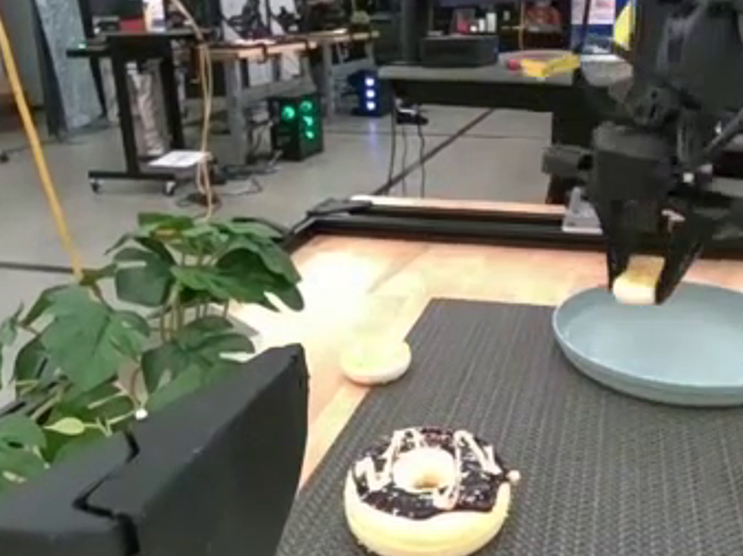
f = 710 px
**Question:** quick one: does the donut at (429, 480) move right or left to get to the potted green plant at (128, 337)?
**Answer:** left

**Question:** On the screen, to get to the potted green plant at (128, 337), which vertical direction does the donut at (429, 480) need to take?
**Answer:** up

